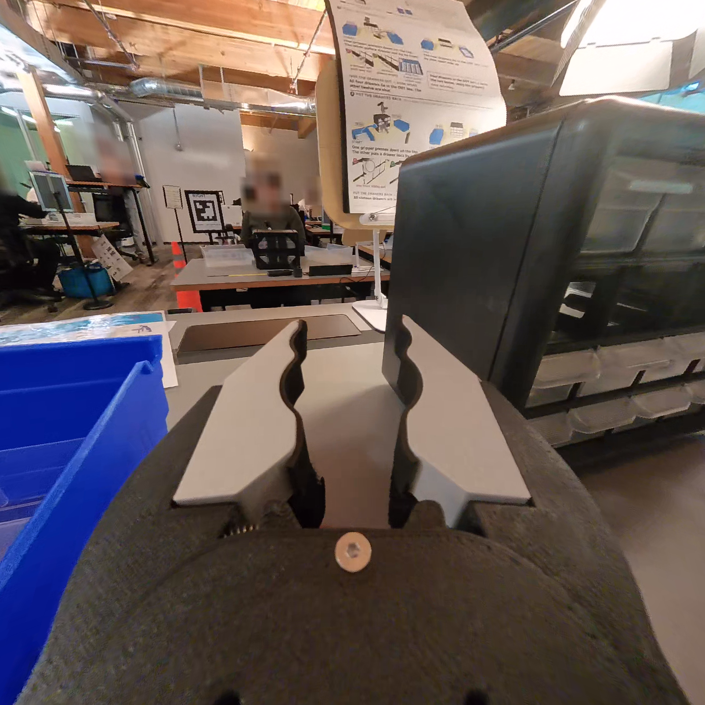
is the surface at (362,188) behind the surface at (571,537) depth-wise
yes
When you look at this photo, can you tell me which of the two, the surface at (202,490) or the surface at (647,88), is positioned farther away from the camera that took it?
surface at (647,88)
please estimate depth for the surface at (319,628)
Report lengths in meters.
0.042
closer to camera: the surface at (569,487) or the surface at (52,115)?
surface at (569,487)
What's the straight distance from the surface at (647,88) over to the surface at (319,628)? Report lengths in meters.
0.902
